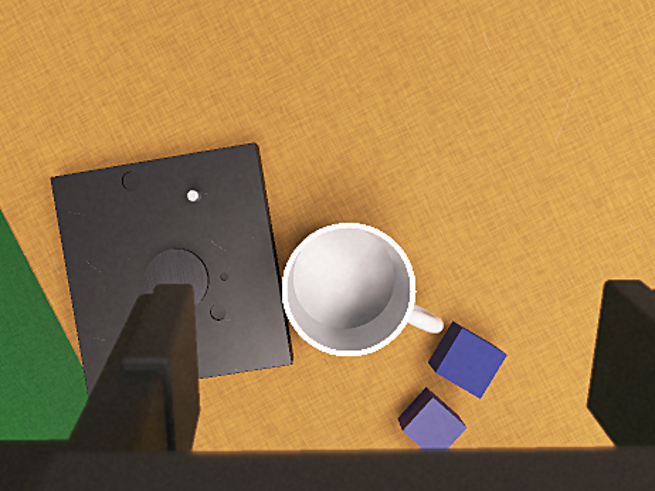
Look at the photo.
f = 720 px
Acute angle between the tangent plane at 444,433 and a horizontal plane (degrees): 0
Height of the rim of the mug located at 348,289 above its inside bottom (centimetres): 8.3
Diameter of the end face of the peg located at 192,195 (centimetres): 0.7
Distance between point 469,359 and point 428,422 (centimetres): 5.2
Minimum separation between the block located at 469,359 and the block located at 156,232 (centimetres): 9.8
